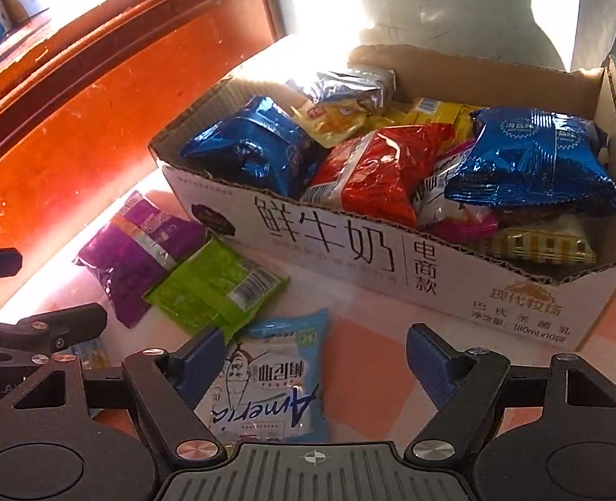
How far apart are the spot at (77, 261) and the spot at (178, 436) in real space, point to point in m? Reply in plain English.
A string stretched from the spot at (77, 261) to the spot at (178, 436) would measure 0.314 m.

For the spot at (292, 257) and the spot at (387, 230), whose distance to the camera is larger? Reply in plain English.
Of the pair the spot at (292, 257) and the spot at (387, 230), the one farther out is the spot at (292, 257).

Tell me how far into the scene the spot at (390, 34) sits, measured from the camera. (Unit: m) Reply in plain English.
The camera is separated from the spot at (390, 34) by 0.340 m.

Say the depth of the spot at (54, 54). (Unit: m) Reply in plain English.
In this image, the depth of the spot at (54, 54) is roughly 0.239 m.

depth of the spot at (77, 261)
(Unit: m) Reply in plain English.
The photo places the spot at (77, 261) at a depth of 0.317 m.

Depth reading at the spot at (178, 436) in m? Reply in plain English.
The photo places the spot at (178, 436) at a depth of 0.062 m.

Range to the spot at (576, 243) in m? Reply in plain English.
Measured from the camera, the spot at (576, 243) is 0.173 m away.

So how far is the spot at (576, 243) from the spot at (387, 230) in m? Reply in plain English.
As the crow flies, the spot at (576, 243) to the spot at (387, 230) is 0.101 m.

